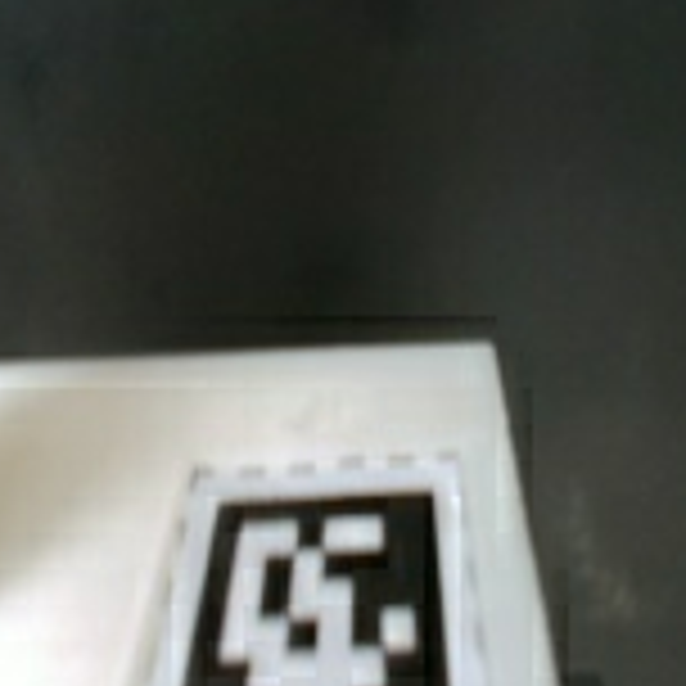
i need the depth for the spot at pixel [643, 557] Approx. 0.146 m.
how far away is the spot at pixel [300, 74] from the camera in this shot Approx. 0.130 m.
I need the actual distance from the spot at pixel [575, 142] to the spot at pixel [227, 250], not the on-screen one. Approx. 0.067 m.
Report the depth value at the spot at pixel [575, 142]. Approx. 0.128 m.
